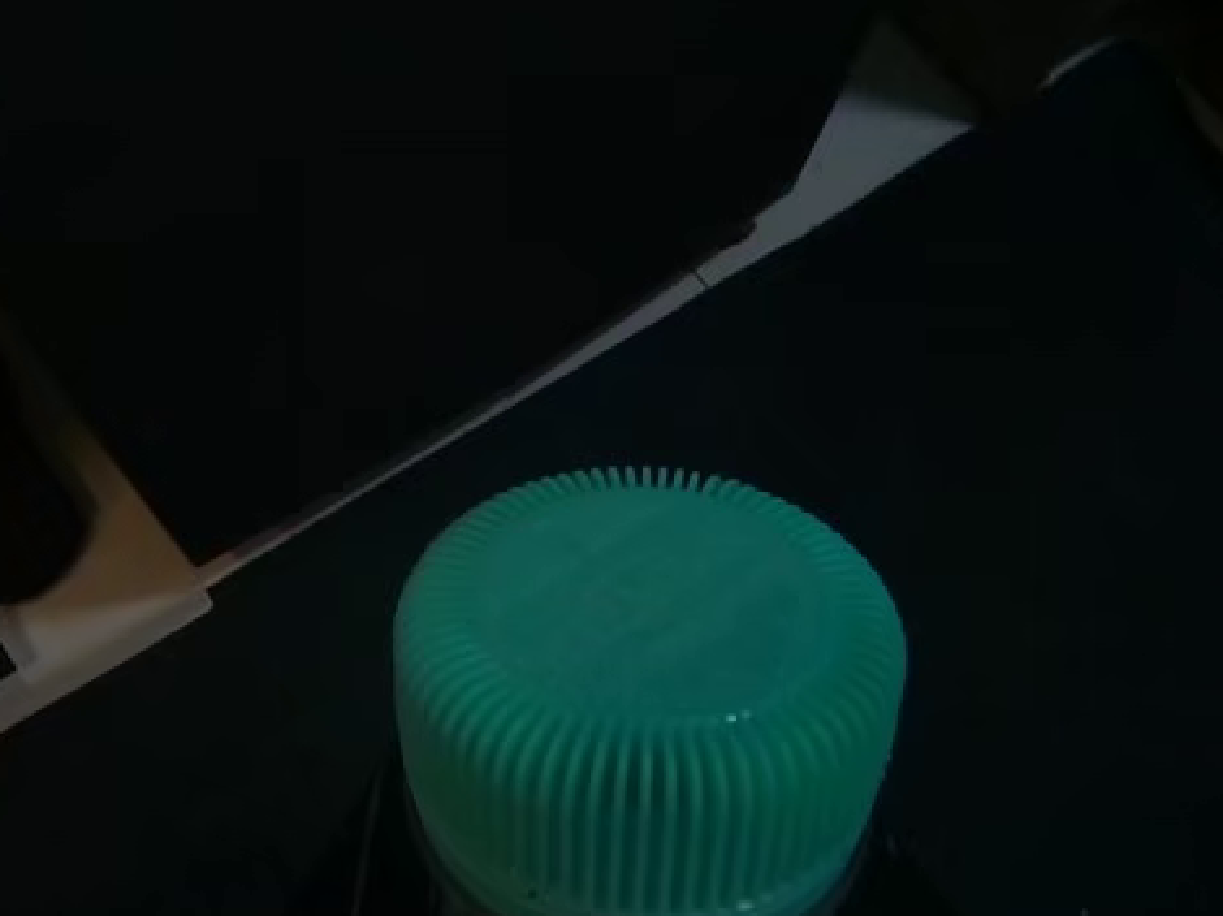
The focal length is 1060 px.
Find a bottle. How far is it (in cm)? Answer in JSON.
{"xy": [644, 714], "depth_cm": 6.1}
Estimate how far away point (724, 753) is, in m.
0.062
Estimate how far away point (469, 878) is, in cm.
6.7
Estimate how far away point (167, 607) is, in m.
0.561
